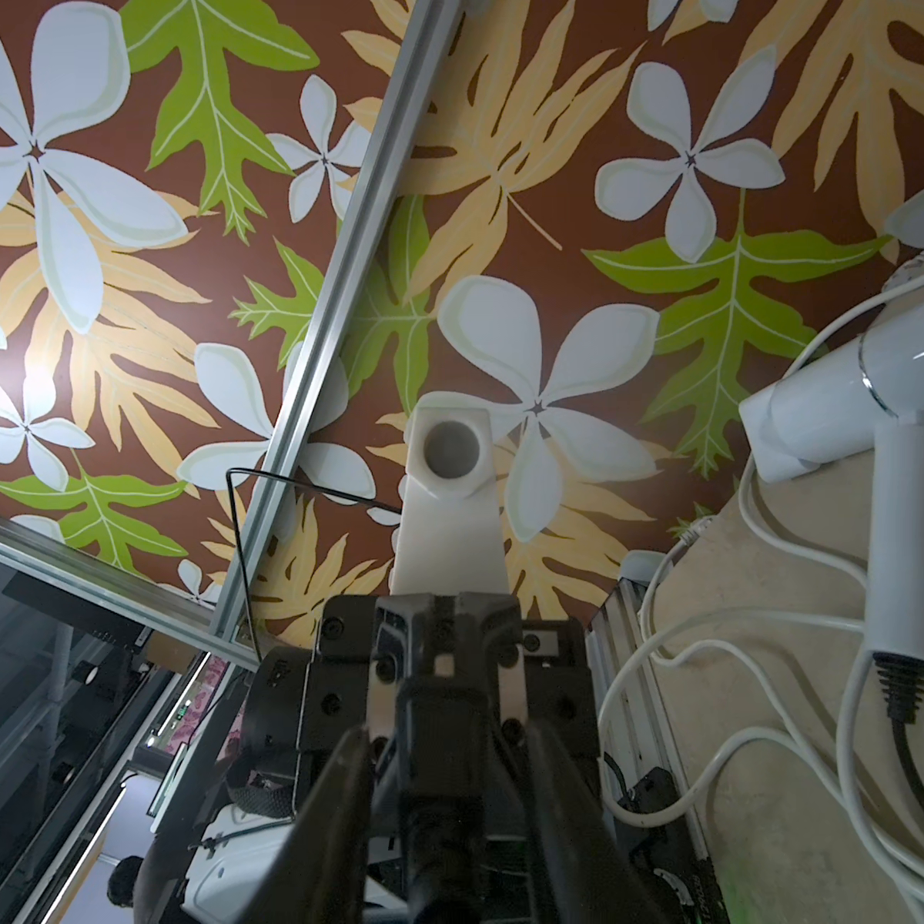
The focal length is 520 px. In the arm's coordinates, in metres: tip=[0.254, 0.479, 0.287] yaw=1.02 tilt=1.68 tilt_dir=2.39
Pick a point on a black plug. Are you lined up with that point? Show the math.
Black plug: at (442, 767)
Spot straight below the gripper: (443, 756)
Error right in the image: about -0.001 m
Error up in the image: about -0.001 m
Image right, in the arm's axes = (cos(yaw), sin(yaw)) = (cos(1.02), sin(1.02)) = (0.523, 0.852)
Image up, in the arm's axes = (-sin(yaw), cos(yaw)) = (-0.852, 0.523)
Move = error right * image right + error up * image up = -0.001 * (0.523, 0.852) + (-0.001) * (-0.852, 0.523) = (0.000, -0.001) m
Target = tip + move = (0.254, 0.479) + (0.000, -0.001) = (0.254, 0.478) m
Distance to move = sqrt(0.000^2 + (-0.001)^2) = 0.001 m
Lined up (within 0.02 m)? 0.001 < 0.02, so yes
